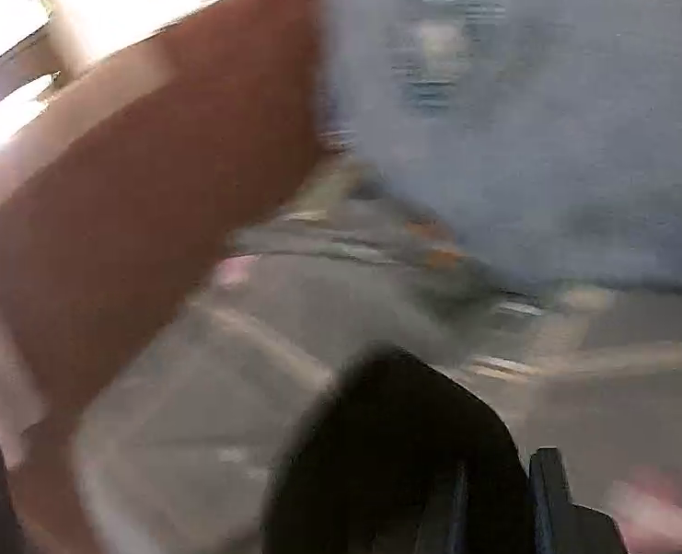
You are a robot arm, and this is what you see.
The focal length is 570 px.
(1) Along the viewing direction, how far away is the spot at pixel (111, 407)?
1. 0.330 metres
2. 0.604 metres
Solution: 2.
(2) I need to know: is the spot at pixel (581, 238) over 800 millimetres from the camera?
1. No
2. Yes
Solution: 1.
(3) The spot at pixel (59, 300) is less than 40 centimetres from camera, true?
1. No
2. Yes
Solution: 1.
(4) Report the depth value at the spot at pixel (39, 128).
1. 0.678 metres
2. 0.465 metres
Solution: 1.
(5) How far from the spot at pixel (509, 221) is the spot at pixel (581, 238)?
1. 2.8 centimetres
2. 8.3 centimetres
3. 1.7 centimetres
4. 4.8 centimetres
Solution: 2.
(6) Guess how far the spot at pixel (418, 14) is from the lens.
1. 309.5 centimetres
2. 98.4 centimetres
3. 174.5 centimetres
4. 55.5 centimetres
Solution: 4.
